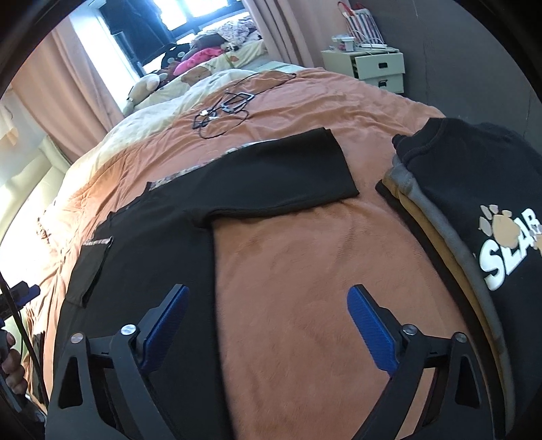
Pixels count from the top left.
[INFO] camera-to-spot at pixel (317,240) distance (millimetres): 250
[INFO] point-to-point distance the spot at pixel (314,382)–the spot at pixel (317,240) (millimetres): 158
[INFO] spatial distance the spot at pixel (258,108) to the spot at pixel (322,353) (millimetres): 574
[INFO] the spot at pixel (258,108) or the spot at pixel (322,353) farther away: spot at pixel (258,108)
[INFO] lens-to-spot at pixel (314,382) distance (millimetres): 153
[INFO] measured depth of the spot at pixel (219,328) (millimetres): 215
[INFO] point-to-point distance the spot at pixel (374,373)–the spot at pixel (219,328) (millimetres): 165
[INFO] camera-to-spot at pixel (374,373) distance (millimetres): 138
